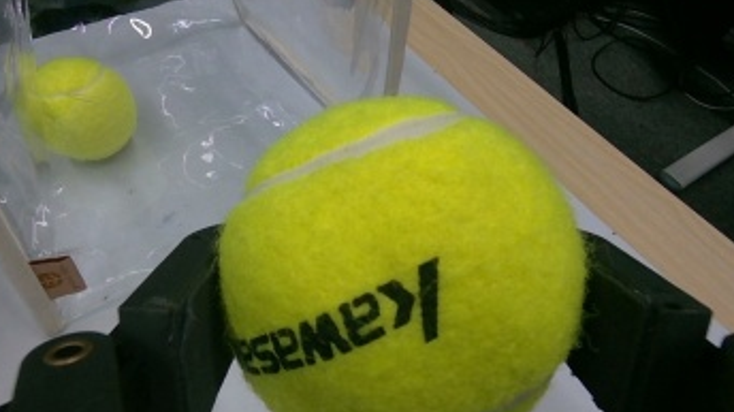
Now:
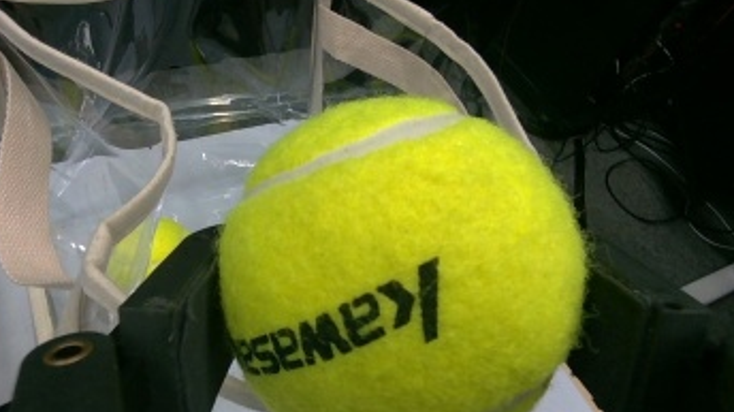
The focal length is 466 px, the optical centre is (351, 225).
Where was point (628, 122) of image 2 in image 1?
[607, 6]
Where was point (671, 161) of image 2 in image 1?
[657, 36]
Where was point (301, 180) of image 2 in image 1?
moved
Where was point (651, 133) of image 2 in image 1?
[633, 12]
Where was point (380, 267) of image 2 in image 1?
moved
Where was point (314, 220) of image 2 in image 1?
moved
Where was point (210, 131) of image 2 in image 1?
[135, 7]
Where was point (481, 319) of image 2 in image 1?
moved
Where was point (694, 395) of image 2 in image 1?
on the gripper
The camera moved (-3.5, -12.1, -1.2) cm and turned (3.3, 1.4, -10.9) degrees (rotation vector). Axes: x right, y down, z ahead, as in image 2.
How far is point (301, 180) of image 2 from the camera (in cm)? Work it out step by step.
Same point in image 1: it moved, so can't triangulate
Depth ≈ 7.0 cm
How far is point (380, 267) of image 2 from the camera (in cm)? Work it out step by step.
Same point in image 1: it moved, so can't triangulate
Depth ≈ 6.4 cm
